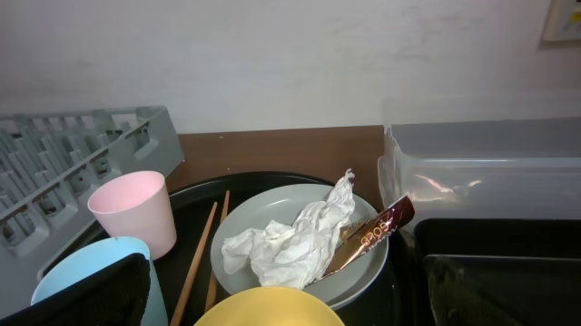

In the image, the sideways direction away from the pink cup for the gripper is right.
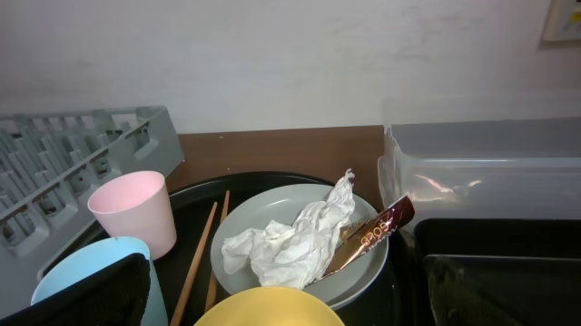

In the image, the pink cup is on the left.
